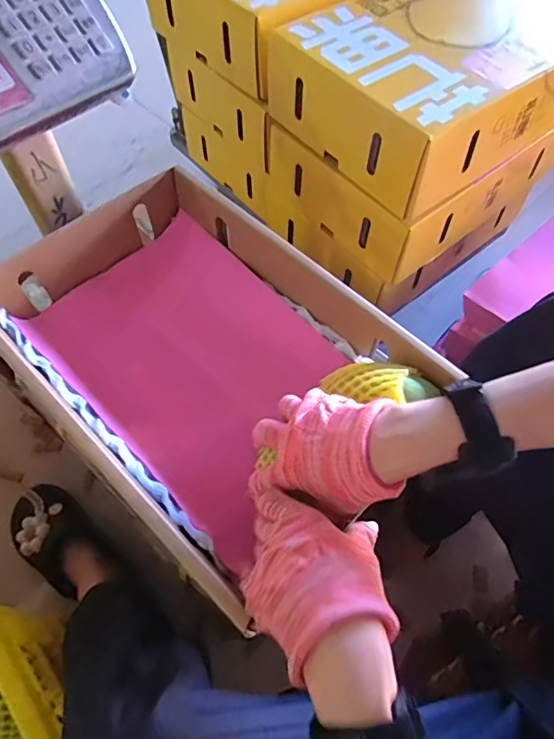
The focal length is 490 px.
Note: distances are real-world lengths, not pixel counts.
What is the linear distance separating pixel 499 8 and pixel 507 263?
14.73 inches

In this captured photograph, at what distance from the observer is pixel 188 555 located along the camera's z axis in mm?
363

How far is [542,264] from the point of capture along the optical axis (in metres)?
0.708

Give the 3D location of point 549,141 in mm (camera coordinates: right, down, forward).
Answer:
(417, -348, 716)

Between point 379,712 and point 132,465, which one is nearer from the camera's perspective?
point 379,712

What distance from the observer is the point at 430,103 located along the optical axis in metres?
0.545

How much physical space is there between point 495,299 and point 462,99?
0.890ft

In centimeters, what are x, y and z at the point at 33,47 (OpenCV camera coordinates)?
(-22.1, -29.3, 45.2)

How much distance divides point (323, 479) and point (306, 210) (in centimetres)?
53.9

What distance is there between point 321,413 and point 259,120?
1.883ft

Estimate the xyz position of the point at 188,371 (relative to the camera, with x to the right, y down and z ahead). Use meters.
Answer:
(-0.093, 0.002, 0.528)

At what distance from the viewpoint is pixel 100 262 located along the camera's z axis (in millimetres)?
579

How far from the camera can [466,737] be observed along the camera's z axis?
1.248 ft

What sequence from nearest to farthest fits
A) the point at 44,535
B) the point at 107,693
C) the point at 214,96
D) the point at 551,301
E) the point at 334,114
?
1. the point at 107,693
2. the point at 551,301
3. the point at 334,114
4. the point at 44,535
5. the point at 214,96

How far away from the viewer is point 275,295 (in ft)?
1.781

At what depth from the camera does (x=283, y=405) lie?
1.373 feet

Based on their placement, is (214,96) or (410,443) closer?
(410,443)

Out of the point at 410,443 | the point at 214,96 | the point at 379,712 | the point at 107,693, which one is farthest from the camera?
the point at 214,96

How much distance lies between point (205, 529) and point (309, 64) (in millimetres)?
554

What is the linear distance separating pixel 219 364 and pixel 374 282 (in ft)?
1.055

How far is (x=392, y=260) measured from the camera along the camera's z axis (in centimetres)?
68.3

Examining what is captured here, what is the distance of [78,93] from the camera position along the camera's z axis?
47.0cm

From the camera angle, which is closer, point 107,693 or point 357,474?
point 357,474
